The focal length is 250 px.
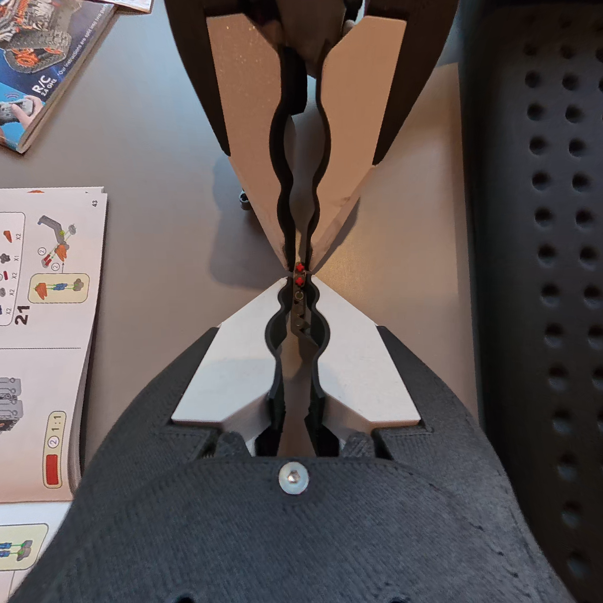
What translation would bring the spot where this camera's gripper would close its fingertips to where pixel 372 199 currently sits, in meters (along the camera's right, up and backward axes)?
(0.047, 0.052, -0.013)

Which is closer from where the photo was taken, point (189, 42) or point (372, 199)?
point (189, 42)

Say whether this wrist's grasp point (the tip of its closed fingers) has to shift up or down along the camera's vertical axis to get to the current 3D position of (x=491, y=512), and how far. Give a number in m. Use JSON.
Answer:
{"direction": "down", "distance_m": 0.055}

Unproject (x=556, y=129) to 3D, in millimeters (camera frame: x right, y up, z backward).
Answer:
(149, 101, -148)

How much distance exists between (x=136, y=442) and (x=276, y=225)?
100 millimetres

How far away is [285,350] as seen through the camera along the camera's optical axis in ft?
0.505

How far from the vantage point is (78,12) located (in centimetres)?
17.4

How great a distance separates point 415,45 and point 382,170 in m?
0.089

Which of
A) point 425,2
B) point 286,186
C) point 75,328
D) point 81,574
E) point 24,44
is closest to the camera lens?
point 81,574

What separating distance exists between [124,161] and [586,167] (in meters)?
0.281

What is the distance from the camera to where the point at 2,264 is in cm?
15.5

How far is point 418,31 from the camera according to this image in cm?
7.9

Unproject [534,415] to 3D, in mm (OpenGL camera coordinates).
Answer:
(121, -59, -132)

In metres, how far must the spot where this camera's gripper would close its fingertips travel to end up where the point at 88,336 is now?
0.129

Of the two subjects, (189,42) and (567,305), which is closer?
(189,42)

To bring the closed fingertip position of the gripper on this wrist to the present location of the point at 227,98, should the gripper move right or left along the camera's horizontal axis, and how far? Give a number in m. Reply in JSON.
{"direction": "left", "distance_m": 0.028}

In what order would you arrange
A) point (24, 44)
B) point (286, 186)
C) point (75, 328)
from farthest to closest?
point (24, 44)
point (75, 328)
point (286, 186)

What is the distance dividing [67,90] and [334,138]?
0.201 meters

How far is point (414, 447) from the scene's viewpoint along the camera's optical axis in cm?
5.9

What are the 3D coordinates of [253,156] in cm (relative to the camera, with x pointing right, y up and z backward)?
(-2.0, 6.2, -10.8)

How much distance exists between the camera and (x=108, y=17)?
0.575 ft

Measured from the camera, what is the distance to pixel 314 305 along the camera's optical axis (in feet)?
0.352

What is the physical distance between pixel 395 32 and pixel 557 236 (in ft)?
0.453

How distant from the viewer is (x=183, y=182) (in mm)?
165

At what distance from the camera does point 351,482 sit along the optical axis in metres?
0.049

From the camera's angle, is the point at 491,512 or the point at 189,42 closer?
the point at 491,512

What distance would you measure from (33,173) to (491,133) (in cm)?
29.0
